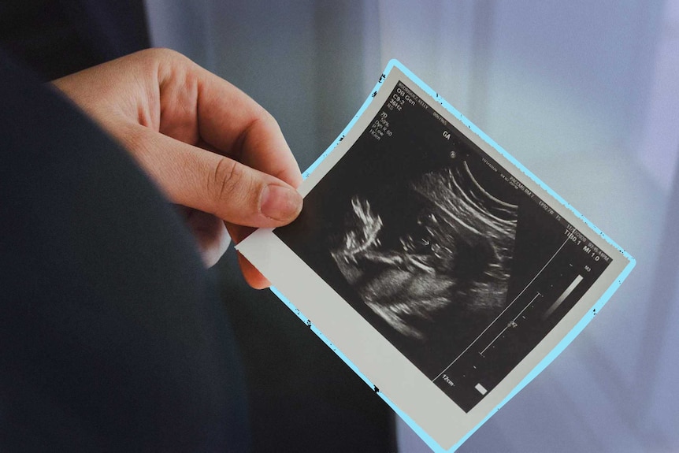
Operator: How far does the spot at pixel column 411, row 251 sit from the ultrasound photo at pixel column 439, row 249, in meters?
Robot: About 0.010 m
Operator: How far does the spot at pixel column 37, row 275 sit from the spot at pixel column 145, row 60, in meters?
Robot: About 0.096 m
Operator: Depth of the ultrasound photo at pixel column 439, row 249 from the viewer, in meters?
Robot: About 0.362 m
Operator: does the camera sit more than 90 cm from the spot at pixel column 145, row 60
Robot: No
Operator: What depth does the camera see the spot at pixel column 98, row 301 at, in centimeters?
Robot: About 36.0 cm
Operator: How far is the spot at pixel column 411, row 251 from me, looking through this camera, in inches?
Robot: About 14.3 in
